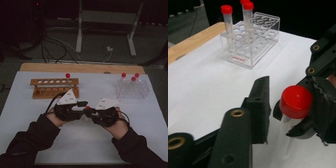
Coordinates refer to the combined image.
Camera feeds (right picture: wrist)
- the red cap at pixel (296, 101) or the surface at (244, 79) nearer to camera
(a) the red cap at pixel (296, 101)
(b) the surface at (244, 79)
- (a) the red cap at pixel (296, 101)
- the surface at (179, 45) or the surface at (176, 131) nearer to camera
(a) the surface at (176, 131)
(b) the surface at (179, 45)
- (a) the surface at (176, 131)
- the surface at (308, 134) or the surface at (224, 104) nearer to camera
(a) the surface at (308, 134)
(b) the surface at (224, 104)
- (a) the surface at (308, 134)
